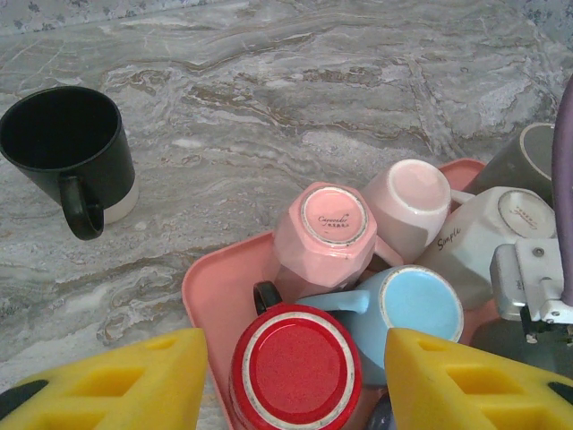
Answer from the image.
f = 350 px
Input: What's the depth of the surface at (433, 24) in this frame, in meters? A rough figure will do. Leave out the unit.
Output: 0.60
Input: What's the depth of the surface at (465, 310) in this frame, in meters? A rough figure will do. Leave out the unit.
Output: 0.32
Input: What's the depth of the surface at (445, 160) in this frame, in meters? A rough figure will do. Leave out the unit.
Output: 0.44
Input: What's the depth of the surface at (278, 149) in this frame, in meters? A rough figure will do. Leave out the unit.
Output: 0.42
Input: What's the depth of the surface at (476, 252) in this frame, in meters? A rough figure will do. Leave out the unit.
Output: 0.27
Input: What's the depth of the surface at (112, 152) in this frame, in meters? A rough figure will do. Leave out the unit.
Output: 0.27
